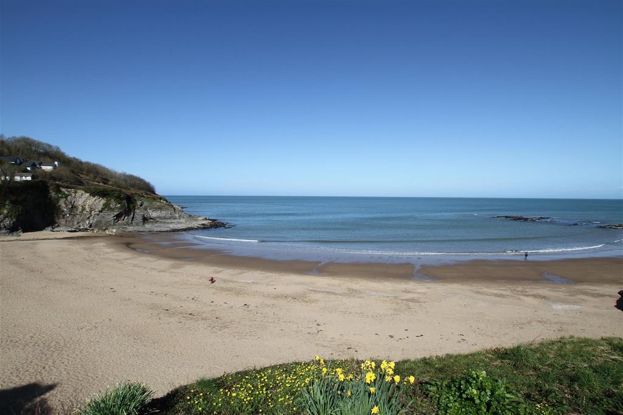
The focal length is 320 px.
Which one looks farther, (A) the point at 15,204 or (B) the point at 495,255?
(A) the point at 15,204

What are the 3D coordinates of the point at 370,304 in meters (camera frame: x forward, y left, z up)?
(14.47, -2.65, -4.32)

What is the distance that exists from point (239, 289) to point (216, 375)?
8537 millimetres

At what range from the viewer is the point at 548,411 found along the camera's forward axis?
5570 mm

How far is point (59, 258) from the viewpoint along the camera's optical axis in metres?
23.8

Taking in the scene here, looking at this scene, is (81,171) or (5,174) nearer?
(5,174)

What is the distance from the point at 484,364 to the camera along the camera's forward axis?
26.7 feet

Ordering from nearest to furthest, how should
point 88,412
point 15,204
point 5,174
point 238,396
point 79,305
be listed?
point 88,412 < point 238,396 < point 79,305 < point 15,204 < point 5,174

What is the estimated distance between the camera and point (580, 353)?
331 inches

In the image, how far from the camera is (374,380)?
6312 mm

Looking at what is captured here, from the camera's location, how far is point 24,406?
6996 millimetres

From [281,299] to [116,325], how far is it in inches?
259

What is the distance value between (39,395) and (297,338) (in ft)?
21.9

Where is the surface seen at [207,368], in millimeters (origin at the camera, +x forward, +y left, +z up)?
(8789, 2813, -4372)

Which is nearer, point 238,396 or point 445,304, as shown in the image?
point 238,396

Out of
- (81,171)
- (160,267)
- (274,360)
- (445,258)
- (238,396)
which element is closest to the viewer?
(238,396)

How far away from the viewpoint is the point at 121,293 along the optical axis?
51.1 feet

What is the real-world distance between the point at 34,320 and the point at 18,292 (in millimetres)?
4887

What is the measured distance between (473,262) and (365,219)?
153 feet

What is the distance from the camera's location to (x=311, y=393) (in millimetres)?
5695

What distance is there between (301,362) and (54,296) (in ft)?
42.9

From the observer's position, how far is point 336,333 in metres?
11.2

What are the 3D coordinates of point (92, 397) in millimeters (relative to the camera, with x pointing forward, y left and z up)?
(7238, 4884, -4252)
